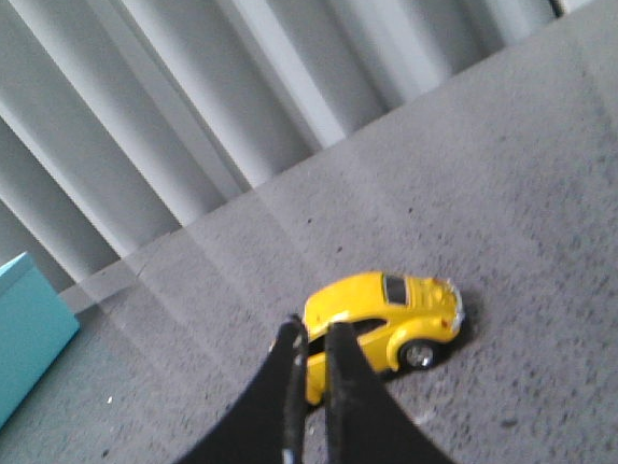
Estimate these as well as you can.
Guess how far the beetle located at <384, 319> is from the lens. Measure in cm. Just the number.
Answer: 23.9
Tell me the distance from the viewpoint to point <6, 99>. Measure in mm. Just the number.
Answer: 668
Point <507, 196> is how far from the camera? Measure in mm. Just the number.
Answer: 316
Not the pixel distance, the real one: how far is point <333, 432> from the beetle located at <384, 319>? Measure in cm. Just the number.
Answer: 16.6
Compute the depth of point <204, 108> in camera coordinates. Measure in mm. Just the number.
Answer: 654
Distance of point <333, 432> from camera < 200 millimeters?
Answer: yes
